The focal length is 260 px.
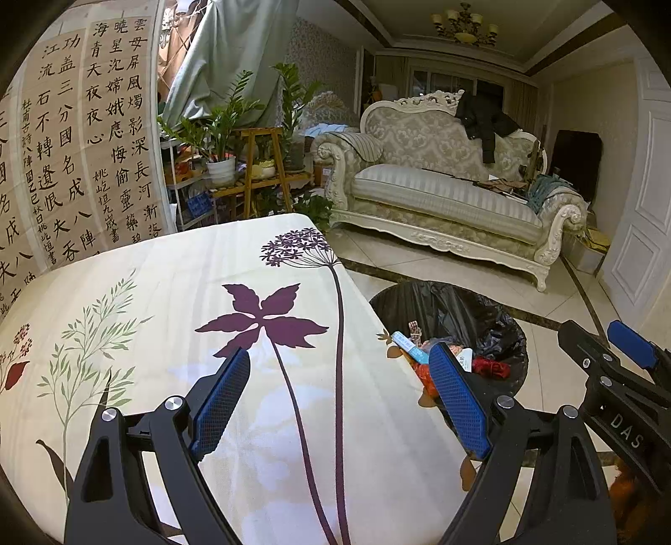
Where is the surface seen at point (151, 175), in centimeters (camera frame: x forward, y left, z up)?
(79.1, 77.9, 44.5)

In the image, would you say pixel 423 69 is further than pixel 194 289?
Yes

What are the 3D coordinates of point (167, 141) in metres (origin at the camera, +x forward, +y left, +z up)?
(0.898, 0.827, 0.675)

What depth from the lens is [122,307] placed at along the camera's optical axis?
0.254m

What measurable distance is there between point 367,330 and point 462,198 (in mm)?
1399

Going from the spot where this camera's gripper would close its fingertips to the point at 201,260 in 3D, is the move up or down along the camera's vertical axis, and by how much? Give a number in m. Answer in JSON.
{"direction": "up", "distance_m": 0.067}

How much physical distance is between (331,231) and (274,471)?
1742mm

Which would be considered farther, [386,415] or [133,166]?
[133,166]

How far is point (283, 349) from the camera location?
23.0cm

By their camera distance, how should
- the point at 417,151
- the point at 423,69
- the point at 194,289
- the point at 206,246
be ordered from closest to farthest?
1. the point at 194,289
2. the point at 206,246
3. the point at 417,151
4. the point at 423,69

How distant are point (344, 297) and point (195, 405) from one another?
0.760 ft

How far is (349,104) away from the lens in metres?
3.810

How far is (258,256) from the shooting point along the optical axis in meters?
0.362

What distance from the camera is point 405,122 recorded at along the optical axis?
5.810 ft

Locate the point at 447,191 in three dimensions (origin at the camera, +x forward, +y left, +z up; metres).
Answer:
(1.371, -0.647, 0.537)

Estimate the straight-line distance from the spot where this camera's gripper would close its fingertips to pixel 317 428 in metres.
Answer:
0.086

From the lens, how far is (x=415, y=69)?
12.738 feet

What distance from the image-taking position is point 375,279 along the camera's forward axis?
1.402 meters

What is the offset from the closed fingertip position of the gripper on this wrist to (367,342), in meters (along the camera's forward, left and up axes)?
(0.110, -0.027, -0.023)

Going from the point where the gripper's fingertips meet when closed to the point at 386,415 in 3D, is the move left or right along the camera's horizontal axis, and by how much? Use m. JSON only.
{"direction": "right", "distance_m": 0.038}

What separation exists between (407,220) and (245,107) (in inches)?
46.30

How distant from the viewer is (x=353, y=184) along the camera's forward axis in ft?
5.109

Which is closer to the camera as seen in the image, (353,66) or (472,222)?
(472,222)

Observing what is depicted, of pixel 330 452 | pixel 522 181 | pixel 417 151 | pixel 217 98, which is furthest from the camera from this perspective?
pixel 417 151

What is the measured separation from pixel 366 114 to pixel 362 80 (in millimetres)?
2883

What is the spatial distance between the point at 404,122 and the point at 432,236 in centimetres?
105.3

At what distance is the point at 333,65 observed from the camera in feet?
9.770
